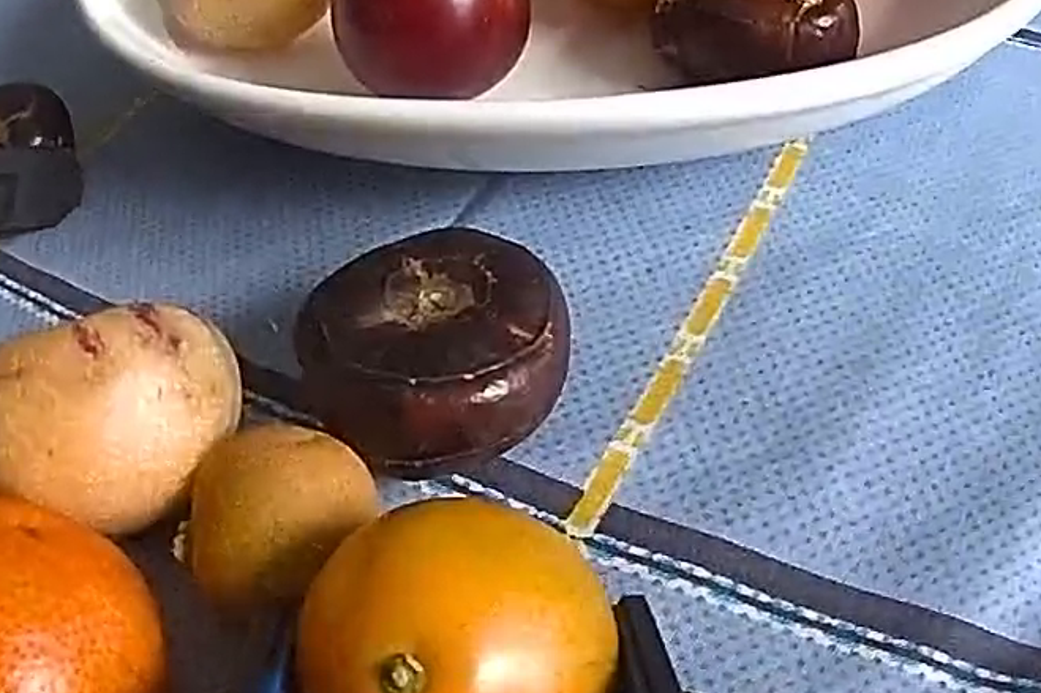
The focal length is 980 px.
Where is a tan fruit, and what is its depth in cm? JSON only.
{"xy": [281, 494], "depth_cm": 12.4}
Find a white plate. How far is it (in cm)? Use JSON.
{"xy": [590, 52], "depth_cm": 20.2}
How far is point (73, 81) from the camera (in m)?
0.255
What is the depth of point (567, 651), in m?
0.100
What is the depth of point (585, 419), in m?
0.154
